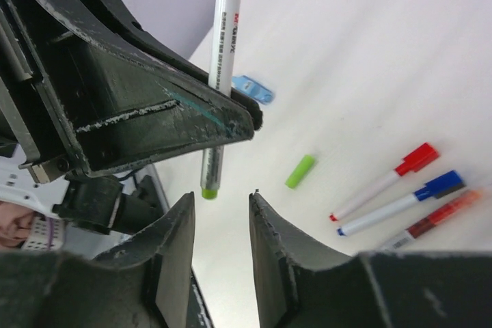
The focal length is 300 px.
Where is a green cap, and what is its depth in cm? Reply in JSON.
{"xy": [303, 167], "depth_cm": 32.4}
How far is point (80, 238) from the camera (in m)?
0.712
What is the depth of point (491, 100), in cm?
23.0
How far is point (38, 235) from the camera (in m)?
0.728
